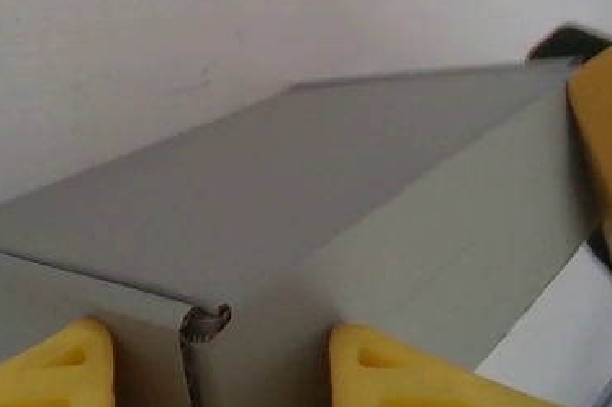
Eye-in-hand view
What is the projected distance from the fingertips to the box near [357, 205] along the approach direction?
~15 mm
Where is the box near [357, 205] left-right relative to the gripper fingers, and how far?
19 mm right
